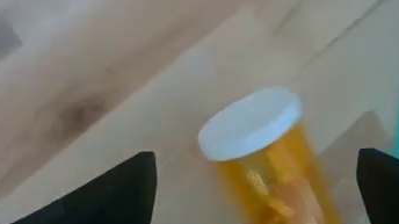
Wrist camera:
Prompt: How far are the gripper fingertips from the toppled amber pill bottle seen at <272, 175>?
[1] 2.5 centimeters
[2] 7.7 centimeters
[3] 4.4 centimeters
Response: 3

